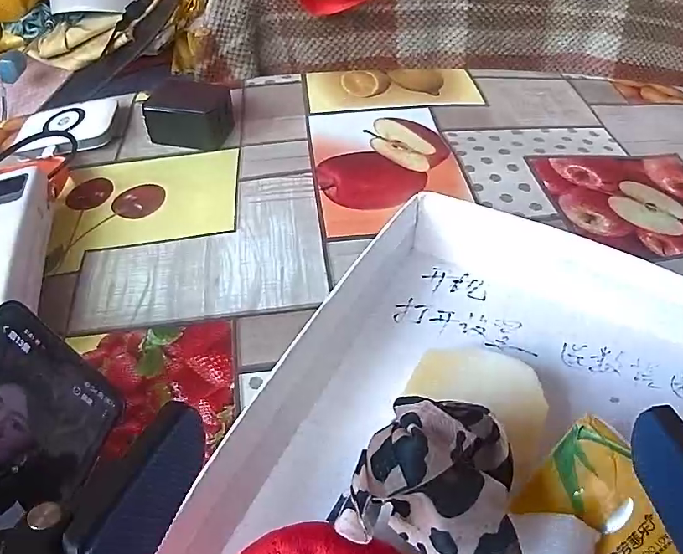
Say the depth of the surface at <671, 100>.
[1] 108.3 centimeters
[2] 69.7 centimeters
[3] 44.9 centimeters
[3] 44.9 centimeters
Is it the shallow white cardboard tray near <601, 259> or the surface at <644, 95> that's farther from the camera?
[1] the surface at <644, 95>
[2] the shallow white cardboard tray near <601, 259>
[1] the surface at <644, 95>
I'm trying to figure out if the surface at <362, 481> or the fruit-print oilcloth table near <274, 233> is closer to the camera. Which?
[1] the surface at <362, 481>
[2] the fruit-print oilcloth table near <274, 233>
[1] the surface at <362, 481>
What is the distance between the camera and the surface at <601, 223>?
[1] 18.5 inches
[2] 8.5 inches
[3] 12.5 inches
[3] 12.5 inches
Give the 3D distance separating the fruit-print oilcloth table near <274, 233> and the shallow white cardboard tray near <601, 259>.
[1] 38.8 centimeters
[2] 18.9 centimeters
[2] 18.9 centimeters
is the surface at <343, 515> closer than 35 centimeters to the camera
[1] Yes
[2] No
[1] Yes
